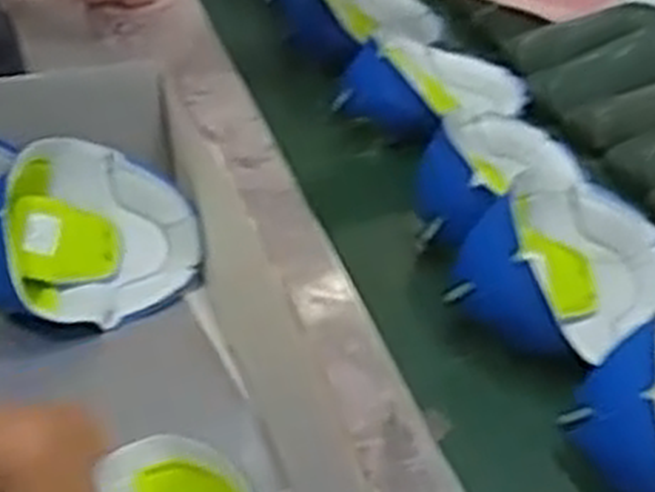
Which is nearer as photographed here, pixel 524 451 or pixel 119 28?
pixel 524 451

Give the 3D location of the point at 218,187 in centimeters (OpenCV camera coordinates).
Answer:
(-8.5, -4.6, 86.1)

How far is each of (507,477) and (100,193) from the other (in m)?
0.389

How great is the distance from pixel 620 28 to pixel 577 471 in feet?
1.970

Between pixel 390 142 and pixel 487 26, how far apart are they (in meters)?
0.299

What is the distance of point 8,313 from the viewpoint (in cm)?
84.0

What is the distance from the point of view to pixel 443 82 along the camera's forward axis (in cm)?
117.9

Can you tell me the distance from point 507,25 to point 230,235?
1.963 feet

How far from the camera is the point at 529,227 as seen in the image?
87.5cm

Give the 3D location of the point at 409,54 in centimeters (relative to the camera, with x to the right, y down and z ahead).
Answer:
(8.6, -20.3, 117.2)

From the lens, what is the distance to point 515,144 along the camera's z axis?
1.034m

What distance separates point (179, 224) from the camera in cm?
89.7

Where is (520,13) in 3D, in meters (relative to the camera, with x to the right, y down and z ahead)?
(0.222, -0.269, 1.283)

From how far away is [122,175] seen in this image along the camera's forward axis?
2.963 feet

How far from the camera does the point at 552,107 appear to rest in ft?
3.700

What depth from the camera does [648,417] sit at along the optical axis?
71.9 centimetres

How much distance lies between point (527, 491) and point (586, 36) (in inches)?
23.62

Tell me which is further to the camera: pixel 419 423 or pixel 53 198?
pixel 53 198

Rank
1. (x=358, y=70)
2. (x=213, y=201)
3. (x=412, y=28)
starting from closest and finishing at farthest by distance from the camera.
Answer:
1. (x=213, y=201)
2. (x=358, y=70)
3. (x=412, y=28)

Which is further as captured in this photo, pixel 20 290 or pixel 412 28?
pixel 412 28

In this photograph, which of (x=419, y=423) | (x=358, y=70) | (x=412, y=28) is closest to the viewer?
(x=419, y=423)

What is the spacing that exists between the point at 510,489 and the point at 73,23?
83.3 cm

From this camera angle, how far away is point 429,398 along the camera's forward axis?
837 millimetres
